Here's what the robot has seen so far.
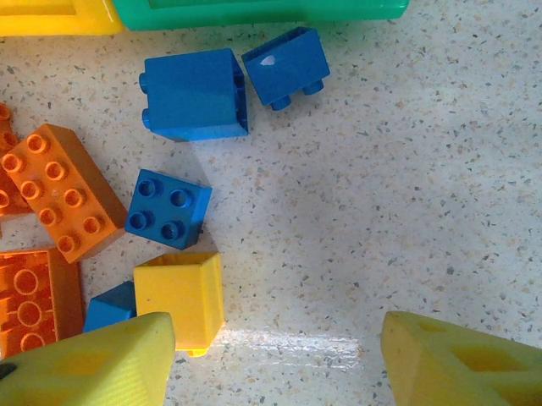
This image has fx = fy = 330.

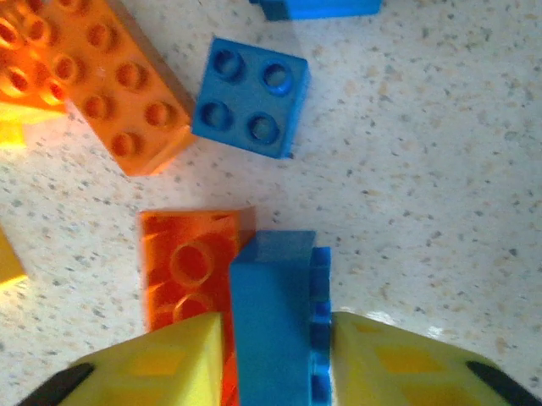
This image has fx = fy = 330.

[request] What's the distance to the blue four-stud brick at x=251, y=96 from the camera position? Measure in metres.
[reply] 0.103 metres
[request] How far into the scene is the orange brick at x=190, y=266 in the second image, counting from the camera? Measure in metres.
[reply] 0.105 metres
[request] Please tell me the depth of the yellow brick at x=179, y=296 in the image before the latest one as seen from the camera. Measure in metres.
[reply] 0.144 metres
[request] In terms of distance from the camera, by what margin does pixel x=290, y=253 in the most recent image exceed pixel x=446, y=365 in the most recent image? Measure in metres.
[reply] 0.030 metres
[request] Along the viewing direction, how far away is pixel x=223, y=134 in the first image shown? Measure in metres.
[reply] 0.163 metres
